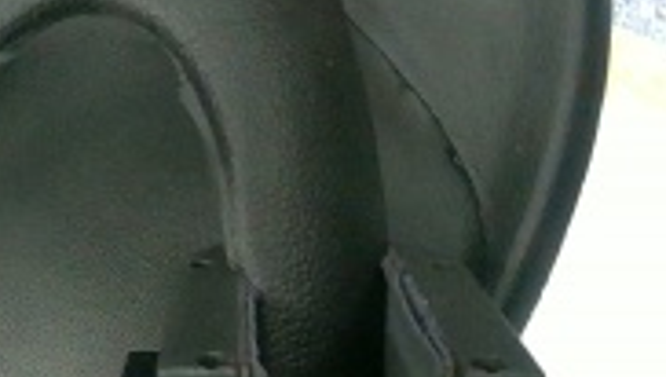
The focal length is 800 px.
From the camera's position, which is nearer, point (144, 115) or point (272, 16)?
point (272, 16)

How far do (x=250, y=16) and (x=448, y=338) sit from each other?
5.1 cm

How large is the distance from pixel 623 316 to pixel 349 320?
30.8 cm

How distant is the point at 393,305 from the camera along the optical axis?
0.322ft

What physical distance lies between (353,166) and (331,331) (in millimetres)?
22

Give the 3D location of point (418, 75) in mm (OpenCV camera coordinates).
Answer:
(16, -21, 158)

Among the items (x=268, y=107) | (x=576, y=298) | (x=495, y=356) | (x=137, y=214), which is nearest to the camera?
(x=495, y=356)

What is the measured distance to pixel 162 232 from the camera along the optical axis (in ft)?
0.471

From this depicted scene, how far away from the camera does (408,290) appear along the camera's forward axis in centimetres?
9.6

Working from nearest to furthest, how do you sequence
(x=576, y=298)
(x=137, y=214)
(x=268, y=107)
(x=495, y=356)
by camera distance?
(x=495, y=356) → (x=268, y=107) → (x=137, y=214) → (x=576, y=298)

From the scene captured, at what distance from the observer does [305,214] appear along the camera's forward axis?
0.100 metres

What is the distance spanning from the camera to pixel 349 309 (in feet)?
0.333

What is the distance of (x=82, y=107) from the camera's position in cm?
15.2

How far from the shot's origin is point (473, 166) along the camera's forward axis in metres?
0.149

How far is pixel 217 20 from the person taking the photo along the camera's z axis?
108mm

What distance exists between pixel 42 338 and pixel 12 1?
2.41 inches

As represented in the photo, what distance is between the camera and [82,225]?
0.147 m

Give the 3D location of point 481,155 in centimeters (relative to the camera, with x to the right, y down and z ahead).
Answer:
(2.6, -0.6, 15.0)

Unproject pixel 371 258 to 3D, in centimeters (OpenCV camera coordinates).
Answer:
(0.5, 0.9, 10.6)

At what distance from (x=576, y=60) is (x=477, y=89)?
0.70 inches

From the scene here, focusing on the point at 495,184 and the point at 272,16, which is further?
the point at 495,184

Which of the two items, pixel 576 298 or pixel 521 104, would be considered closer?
pixel 521 104

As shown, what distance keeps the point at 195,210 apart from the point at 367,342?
0.169 ft
